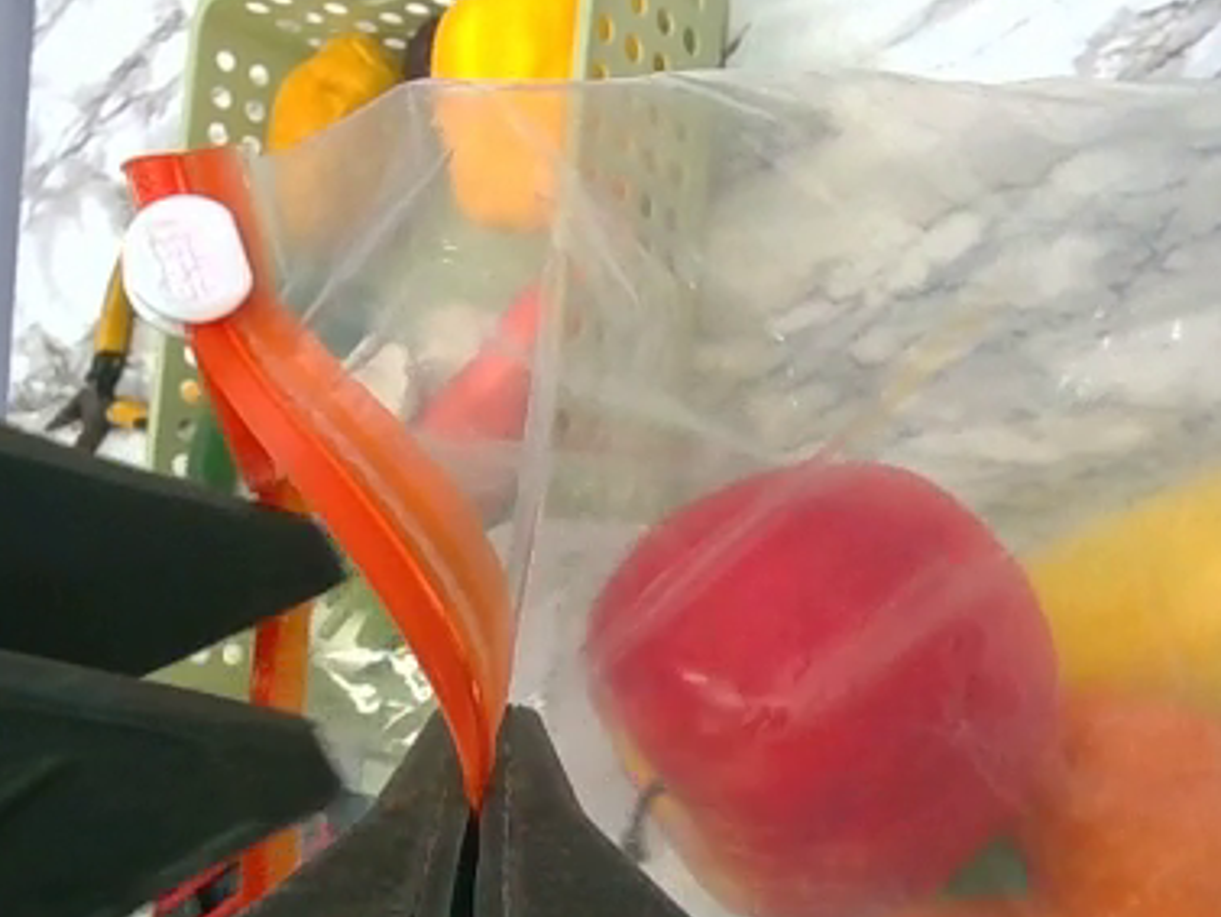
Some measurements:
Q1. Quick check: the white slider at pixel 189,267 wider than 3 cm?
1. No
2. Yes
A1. 1. No

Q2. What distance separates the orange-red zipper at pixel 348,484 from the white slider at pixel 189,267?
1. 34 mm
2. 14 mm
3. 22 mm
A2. 1. 34 mm

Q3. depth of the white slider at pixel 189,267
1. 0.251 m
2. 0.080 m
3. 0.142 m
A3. 3. 0.142 m

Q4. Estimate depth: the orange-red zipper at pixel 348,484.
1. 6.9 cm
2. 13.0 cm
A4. 2. 13.0 cm

